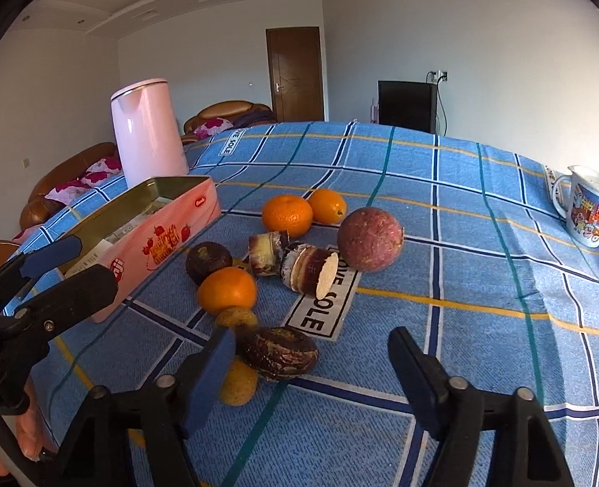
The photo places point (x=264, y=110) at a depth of 134.4 inches.
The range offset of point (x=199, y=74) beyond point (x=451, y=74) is 85.9 inches.
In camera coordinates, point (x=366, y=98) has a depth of 98.8 inches.
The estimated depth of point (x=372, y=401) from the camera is 4.3 inches.
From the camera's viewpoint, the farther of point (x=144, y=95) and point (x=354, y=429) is point (x=144, y=95).
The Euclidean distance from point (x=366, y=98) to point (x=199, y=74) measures 110.5 inches.
